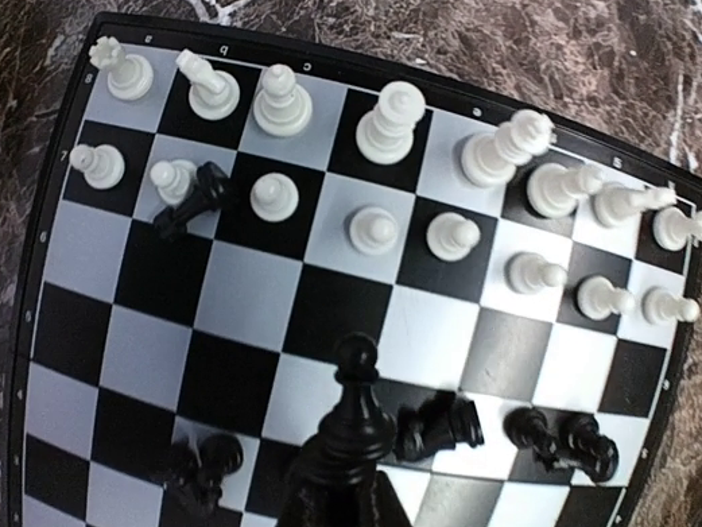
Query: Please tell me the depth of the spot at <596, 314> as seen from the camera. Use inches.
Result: ~6.1 in.
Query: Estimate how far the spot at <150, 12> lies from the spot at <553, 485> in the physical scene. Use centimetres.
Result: ~26.0 cm.
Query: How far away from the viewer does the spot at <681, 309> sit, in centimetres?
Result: ~14.7 cm.
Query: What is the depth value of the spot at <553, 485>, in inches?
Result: ~6.4 in.
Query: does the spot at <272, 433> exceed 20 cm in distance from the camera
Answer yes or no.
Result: No.
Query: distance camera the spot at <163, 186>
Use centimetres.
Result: ~13.1 cm.
